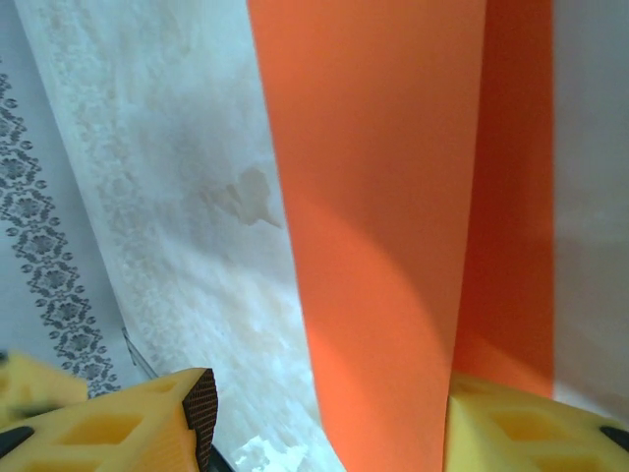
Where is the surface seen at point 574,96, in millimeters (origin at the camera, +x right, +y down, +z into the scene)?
(49, -27, 72)

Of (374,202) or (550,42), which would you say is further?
(374,202)

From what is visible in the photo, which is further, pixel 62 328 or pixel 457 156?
pixel 62 328

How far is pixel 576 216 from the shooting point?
78 millimetres

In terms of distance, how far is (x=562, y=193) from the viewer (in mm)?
79

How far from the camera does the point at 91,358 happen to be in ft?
2.182

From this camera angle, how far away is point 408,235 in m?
0.110

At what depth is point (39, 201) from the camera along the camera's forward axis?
58.4 cm

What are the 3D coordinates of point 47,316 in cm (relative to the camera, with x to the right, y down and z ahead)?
(-42.9, 12.2, 61.4)

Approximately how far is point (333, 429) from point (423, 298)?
106 millimetres

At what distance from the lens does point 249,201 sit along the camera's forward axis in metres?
0.181

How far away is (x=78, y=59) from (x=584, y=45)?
1.313ft

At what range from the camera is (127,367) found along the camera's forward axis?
2.314 ft

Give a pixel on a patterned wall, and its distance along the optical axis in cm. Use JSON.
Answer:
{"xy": [39, 197], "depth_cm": 58.3}

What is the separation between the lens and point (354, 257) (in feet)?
0.436

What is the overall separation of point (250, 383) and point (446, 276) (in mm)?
196

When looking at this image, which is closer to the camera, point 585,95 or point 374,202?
point 585,95

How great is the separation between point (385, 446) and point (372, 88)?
0.131 metres
